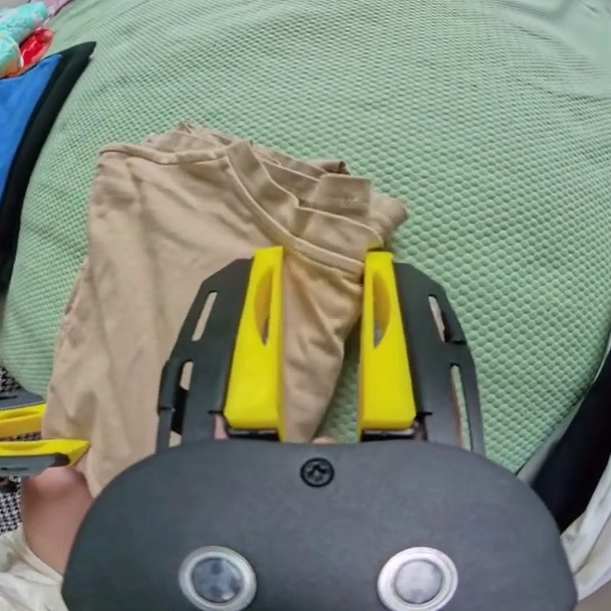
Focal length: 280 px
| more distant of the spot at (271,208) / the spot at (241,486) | The spot at (271,208) |
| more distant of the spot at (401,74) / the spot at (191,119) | The spot at (191,119) |
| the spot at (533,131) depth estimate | 14.3cm |
